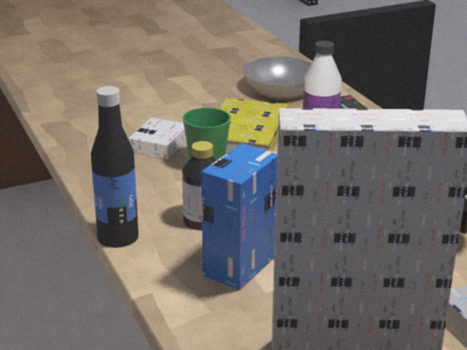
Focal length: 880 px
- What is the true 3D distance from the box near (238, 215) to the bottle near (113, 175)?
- 0.7 feet
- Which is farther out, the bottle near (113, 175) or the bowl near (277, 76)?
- the bowl
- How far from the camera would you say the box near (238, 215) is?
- 3.7 feet
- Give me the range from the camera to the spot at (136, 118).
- 5.4 feet
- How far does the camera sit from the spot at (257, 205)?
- 3.8 feet
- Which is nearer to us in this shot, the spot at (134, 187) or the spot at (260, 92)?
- the spot at (134, 187)
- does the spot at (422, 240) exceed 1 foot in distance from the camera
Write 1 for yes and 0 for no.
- 1
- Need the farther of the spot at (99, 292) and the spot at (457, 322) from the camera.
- the spot at (99, 292)
